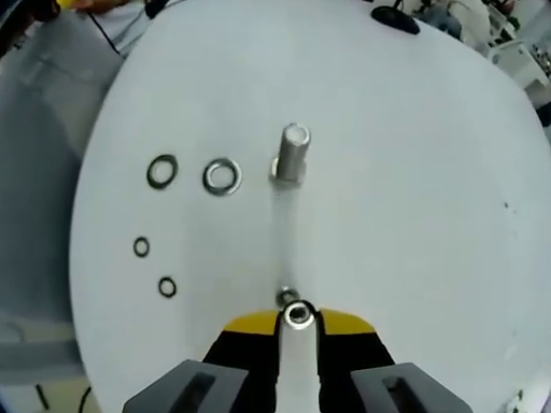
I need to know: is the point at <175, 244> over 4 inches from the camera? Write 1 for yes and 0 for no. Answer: 1
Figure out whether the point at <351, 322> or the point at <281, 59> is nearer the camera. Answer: point at <351, 322>
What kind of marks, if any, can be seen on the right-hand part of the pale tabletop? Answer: A few small dark specks
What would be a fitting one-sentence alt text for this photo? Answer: A gripper with two fingers reaches over a white table holding metal bolts and ring-shaped washers.
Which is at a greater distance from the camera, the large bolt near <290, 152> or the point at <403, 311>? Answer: point at <403, 311>
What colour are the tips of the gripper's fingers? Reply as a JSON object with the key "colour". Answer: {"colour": "yellow"}
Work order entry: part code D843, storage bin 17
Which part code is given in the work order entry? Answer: D843
